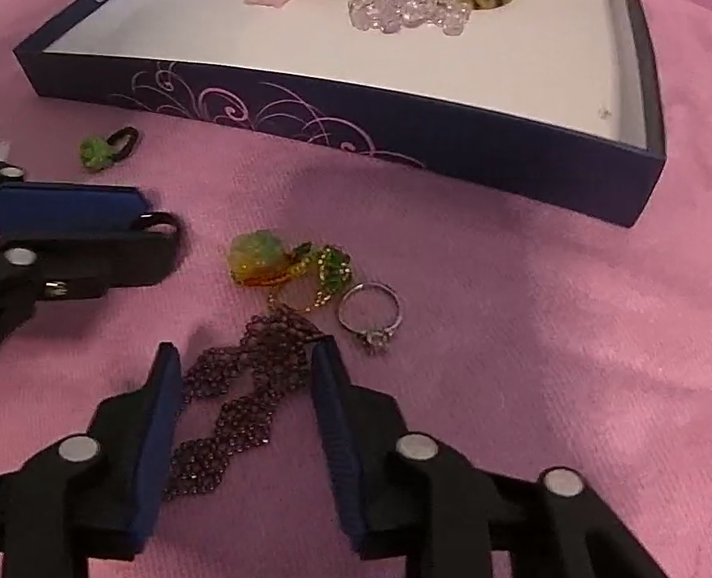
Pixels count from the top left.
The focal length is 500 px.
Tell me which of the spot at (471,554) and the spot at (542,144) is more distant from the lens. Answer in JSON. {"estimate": "spot at (542,144)"}
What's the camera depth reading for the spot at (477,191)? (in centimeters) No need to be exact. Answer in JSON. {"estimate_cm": 16}
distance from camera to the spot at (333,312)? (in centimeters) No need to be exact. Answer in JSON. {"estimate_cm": 14}
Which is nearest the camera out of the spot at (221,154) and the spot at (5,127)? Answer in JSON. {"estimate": "spot at (221,154)"}
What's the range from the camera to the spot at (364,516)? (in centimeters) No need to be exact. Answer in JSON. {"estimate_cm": 7}
